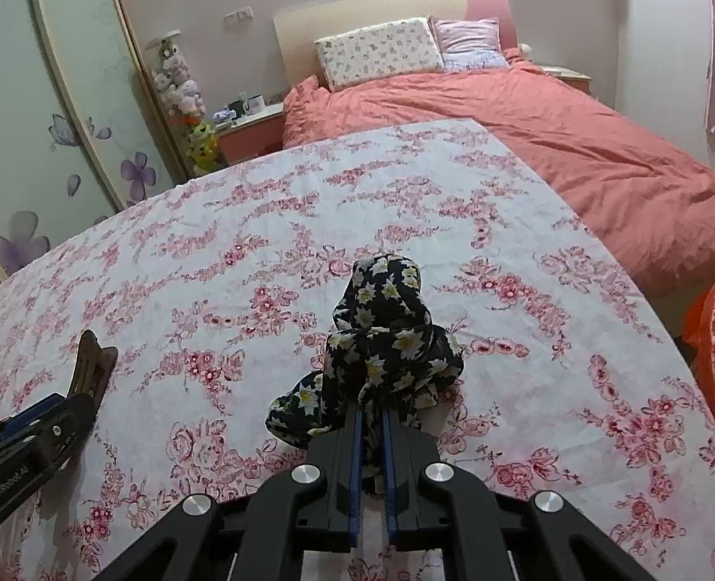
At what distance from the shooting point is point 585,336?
139 mm

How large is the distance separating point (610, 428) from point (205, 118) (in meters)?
2.360

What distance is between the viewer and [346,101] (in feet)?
4.805

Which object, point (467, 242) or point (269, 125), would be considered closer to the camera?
point (467, 242)

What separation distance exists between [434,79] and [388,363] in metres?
1.916

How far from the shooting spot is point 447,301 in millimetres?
171

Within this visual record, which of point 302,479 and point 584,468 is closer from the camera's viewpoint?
point 302,479

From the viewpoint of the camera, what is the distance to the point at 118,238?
1.098 ft

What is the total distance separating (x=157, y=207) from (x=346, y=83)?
5.516 ft

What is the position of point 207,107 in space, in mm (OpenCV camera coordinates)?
(-976, -1200, 1926)

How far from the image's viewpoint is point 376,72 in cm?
167.2

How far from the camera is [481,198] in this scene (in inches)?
9.14

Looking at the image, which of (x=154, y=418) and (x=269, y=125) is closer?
(x=154, y=418)

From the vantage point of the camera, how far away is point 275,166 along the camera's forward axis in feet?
1.143

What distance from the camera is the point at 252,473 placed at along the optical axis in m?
0.125

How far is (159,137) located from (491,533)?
2484mm

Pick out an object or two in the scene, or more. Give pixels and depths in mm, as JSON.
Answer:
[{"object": "salmon cover", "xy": [573, 135], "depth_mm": 908}]

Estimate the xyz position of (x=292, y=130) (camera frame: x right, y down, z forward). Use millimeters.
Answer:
(-278, -676, 1363)
